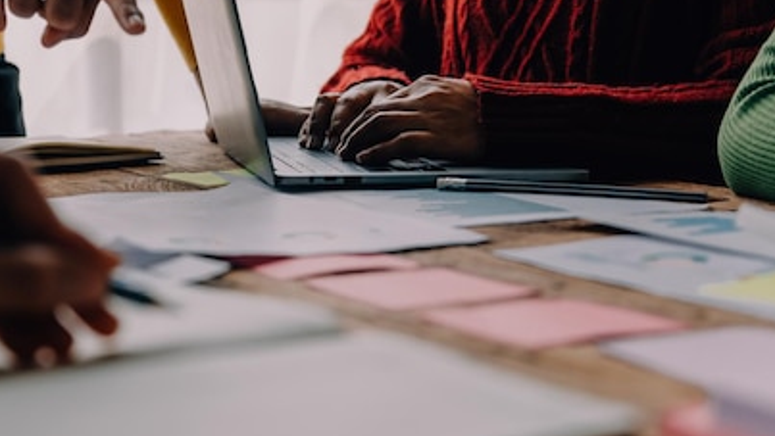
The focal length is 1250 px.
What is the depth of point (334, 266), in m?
0.715
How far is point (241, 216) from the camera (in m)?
0.846
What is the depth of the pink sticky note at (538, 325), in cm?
57.9
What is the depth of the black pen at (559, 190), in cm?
101.0
